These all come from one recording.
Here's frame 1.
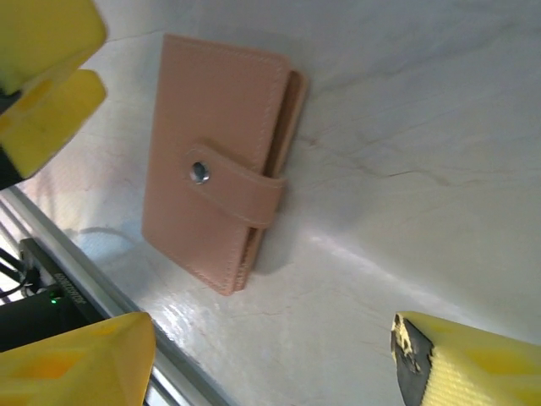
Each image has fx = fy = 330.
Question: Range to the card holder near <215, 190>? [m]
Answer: In this image, the depth of the card holder near <215, 190> is roughly 0.140 meters.

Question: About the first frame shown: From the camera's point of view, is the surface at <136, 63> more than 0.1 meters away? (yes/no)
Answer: Yes.

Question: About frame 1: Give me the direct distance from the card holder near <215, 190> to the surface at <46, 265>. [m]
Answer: A straight line from the card holder near <215, 190> to the surface at <46, 265> would be 0.255 meters long.

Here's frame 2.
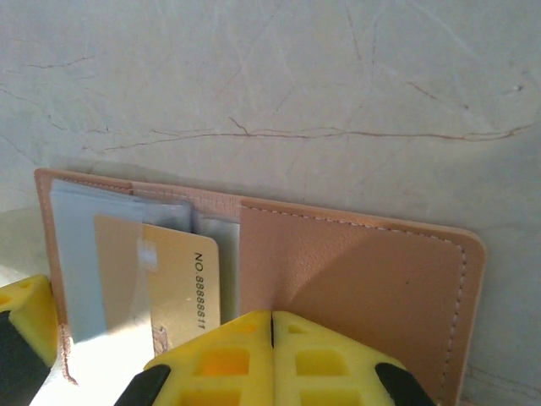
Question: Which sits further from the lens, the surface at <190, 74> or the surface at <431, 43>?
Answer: As for the surface at <431, 43> and the surface at <190, 74>, the farther away is the surface at <190, 74>.

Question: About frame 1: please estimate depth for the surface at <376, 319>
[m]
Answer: In camera coordinates, the surface at <376, 319> has a depth of 0.129 meters.

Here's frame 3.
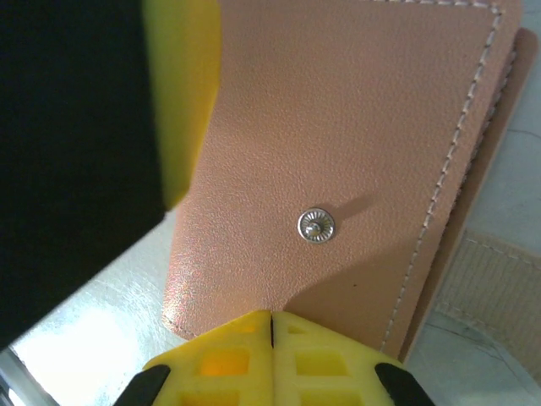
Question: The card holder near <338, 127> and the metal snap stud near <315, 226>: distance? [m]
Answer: The real-world distance between the card holder near <338, 127> and the metal snap stud near <315, 226> is approximately 0.025 meters.

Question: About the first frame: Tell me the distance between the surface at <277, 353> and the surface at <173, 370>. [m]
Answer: The vector from the surface at <277, 353> to the surface at <173, 370> has a length of 0.096 meters.

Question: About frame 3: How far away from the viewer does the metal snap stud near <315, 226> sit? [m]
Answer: The depth of the metal snap stud near <315, 226> is 0.086 meters.

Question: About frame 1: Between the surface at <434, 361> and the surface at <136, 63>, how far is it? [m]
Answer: The estimated distance from the surface at <434, 361> to the surface at <136, 63> is 0.204 meters.

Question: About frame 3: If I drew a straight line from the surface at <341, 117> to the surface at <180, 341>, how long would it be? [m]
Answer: The distance from the surface at <341, 117> to the surface at <180, 341> is 0.105 meters.

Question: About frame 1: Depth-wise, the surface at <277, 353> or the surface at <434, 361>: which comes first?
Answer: Out of the surface at <277, 353> and the surface at <434, 361>, closest to the camera is the surface at <434, 361>.

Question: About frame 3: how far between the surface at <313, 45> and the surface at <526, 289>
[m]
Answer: distance from the surface at <313, 45> to the surface at <526, 289> is roughly 0.073 meters

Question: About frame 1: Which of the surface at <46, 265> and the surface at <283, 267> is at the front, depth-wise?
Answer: Comparing the surface at <46, 265> with the surface at <283, 267>, the nearer to the camera is the surface at <283, 267>.

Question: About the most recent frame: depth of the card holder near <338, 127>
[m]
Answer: The camera depth at the card holder near <338, 127> is 0.080 meters.

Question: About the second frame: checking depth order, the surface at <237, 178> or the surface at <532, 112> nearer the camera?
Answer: When the surface at <237, 178> and the surface at <532, 112> are compared by distance to the camera, the closer is the surface at <532, 112>.

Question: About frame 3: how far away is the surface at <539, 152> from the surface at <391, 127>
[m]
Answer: The surface at <391, 127> and the surface at <539, 152> sit about 0.030 meters from each other.

